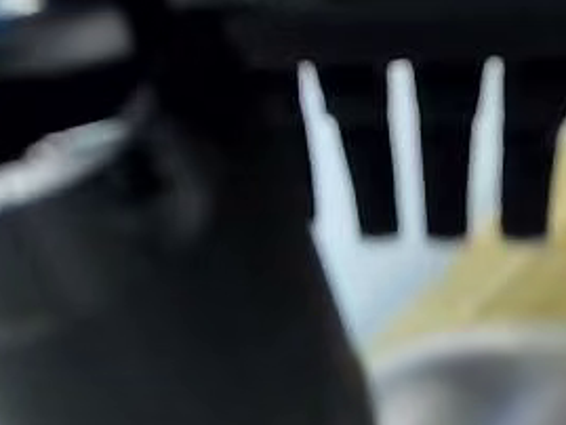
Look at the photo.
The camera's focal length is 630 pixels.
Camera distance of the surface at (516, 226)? 13.1 centimetres
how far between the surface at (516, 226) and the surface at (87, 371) 9.3 centimetres
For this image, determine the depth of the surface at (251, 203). 6.9 centimetres
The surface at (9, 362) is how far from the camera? 6.8 centimetres
